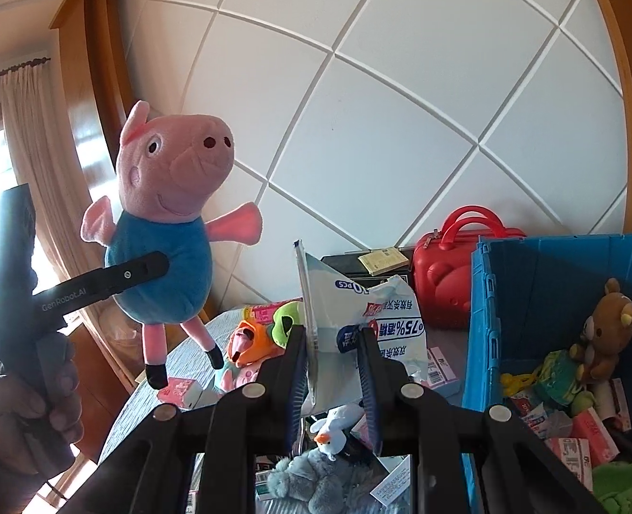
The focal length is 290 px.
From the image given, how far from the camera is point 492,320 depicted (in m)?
0.295

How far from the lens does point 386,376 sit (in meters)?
0.087

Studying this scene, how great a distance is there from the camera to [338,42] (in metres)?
0.600

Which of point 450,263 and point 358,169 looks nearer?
point 450,263

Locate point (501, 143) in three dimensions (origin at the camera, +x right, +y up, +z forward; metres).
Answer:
(0.450, 0.280, 0.575)

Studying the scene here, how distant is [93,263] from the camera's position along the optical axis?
1.517m

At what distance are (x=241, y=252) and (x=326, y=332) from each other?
38.27 inches

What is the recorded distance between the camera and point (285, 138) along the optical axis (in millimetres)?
783

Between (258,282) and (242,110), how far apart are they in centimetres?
62.2

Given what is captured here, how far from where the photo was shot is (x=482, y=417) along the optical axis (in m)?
0.065

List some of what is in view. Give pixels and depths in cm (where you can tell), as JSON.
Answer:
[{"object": "grey soft toy", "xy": [311, 481], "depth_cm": 40.4}, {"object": "brown bear", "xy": [606, 334]}, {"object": "flat wipes packet", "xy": [378, 324]}, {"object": "pig plush", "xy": [187, 266], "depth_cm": 21.6}, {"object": "crate", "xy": [568, 300], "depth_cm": 42.4}, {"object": "glossy red case", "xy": [454, 272], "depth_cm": 60.5}]

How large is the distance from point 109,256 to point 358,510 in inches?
20.92

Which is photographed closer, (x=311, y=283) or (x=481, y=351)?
(x=311, y=283)

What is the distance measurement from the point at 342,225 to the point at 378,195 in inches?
5.62

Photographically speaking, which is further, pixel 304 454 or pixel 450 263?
pixel 450 263

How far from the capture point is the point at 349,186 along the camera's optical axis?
78.8 cm

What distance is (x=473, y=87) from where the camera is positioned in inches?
21.15

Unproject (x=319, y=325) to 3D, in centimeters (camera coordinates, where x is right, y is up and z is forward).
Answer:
(0.2, -3.0, 12.6)
